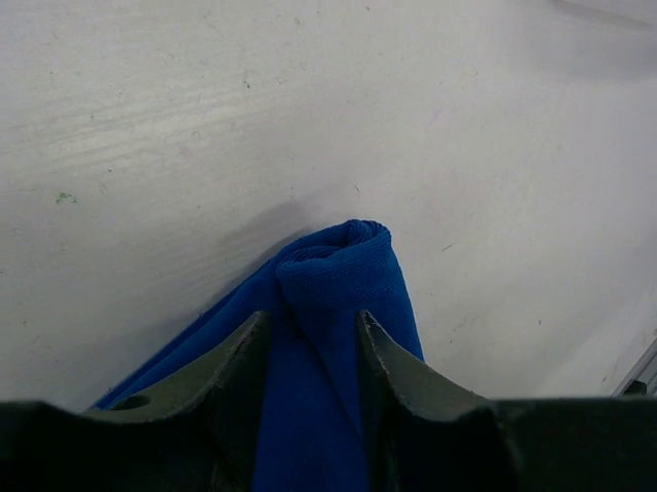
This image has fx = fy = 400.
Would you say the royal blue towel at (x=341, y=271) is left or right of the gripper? right
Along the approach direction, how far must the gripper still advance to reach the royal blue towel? 2.4 cm
